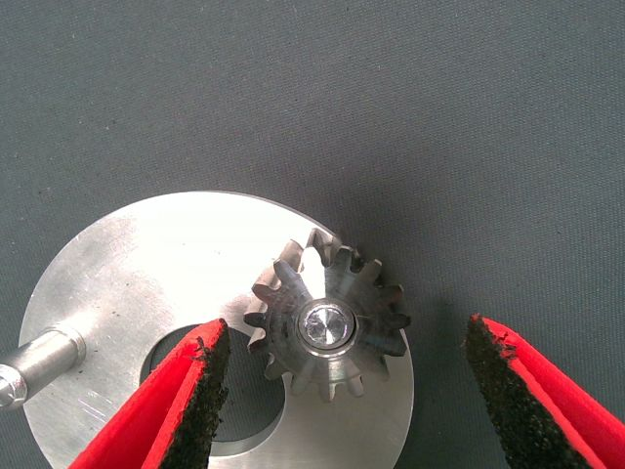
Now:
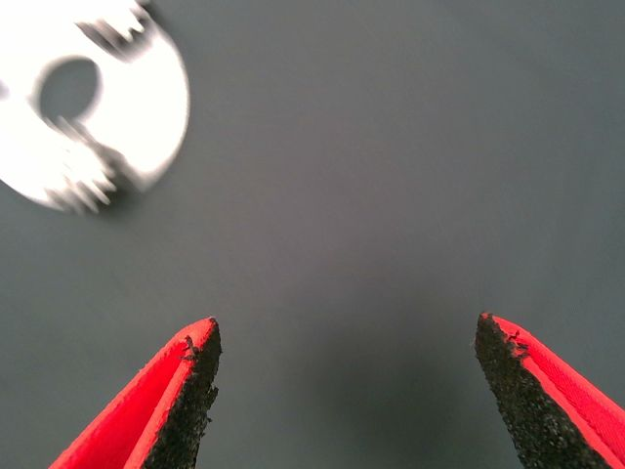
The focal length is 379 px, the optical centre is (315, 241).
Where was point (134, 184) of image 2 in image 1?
out of view
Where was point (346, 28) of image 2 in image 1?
out of view
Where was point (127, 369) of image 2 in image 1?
out of view
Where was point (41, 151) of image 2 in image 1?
out of view
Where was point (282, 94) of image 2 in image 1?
hidden
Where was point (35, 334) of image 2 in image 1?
out of view
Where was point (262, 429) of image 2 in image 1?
out of view
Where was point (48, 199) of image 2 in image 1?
out of view
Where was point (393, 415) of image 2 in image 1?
out of view
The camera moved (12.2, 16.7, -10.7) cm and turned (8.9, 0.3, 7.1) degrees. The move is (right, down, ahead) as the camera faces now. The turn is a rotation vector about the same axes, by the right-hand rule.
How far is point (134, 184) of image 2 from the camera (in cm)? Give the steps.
Match in image 1: out of view, so can't triangulate
Depth ≈ 23.2 cm
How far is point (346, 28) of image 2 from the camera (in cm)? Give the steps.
Match in image 1: out of view, so can't triangulate
Depth ≈ 23.0 cm
